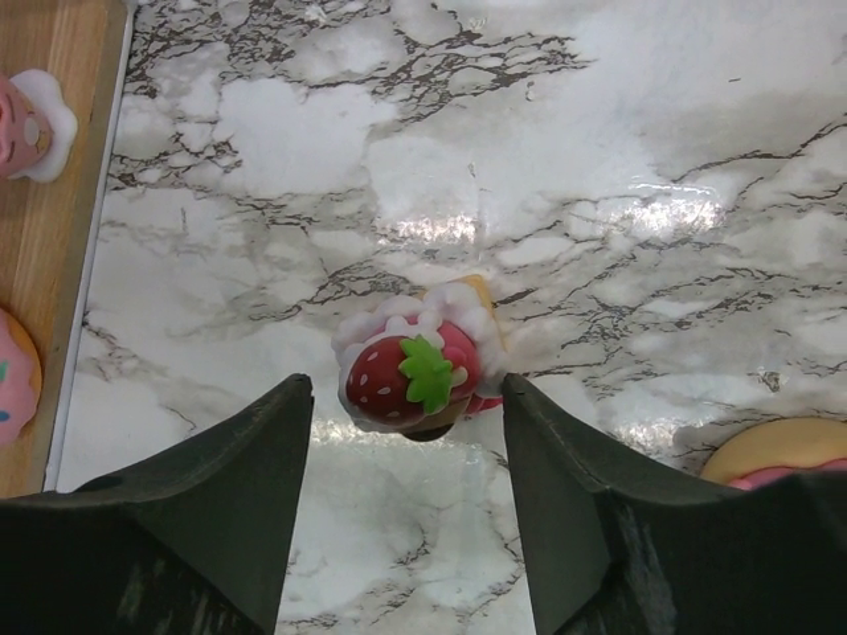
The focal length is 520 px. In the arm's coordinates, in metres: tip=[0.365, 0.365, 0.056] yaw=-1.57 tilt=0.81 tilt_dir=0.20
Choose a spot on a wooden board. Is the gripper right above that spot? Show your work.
Wooden board: at (72, 39)
Going straight down, the gripper lands at: (405, 388)
Error right in the picture ≈ -0.121 m
Error up in the picture ≈ 0.116 m
Picture right, in the arm's axes = (cos(yaw), sin(yaw)) = (cos(-1.57), sin(-1.57)) = (0.001, -1.000)
Picture up, in the arm's axes = (-sin(yaw), cos(yaw)) = (1.000, 0.001)
Move = error right · picture right + error up · picture up = -0.121 · (0.001, -1.000) + 0.116 · (1.000, 0.001) = (0.116, 0.121) m
Target = tip + move = (0.365, 0.365) + (0.116, 0.121) = (0.481, 0.486) m
Length of the move = √(0.116² + 0.121²) = 0.168 m
Lined up (within 0.02 m)? 0.168 ≥ 0.02, so no
